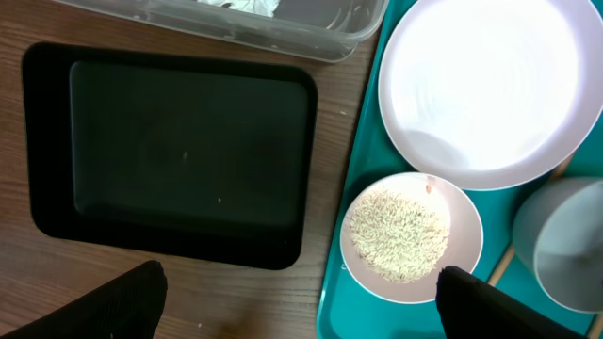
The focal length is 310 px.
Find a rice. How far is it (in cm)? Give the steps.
Position in the image: (399, 229)
Edges: (381, 275), (410, 200)
Span in pixels = √((410 − 381)² + (275 − 200)²) = 80 px
Physical span ≈ 7.8 cm
Depth = focal length × physical span / span in pixels = 310 × 7.8 / 80 = 30.2 cm
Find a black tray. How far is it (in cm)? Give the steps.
Position in the image: (171, 136)
Edges: (27, 139), (308, 170)
Span in pixels = √((308 − 27)² + (170 − 139)²) = 283 px
Physical span ≈ 26.6 cm
Depth = focal length × physical span / span in pixels = 310 × 26.6 / 283 = 29.1 cm
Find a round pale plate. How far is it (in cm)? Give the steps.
Position in the image: (415, 292)
Edges: (353, 276), (467, 195)
Span in pixels = √((467 − 353)² + (276 − 195)²) = 140 px
Physical span ≈ 12.2 cm
Depth = focal length × physical span / span in pixels = 310 × 12.2 / 140 = 27.0 cm
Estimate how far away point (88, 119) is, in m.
0.318
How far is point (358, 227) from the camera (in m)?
0.299
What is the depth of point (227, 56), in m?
0.294
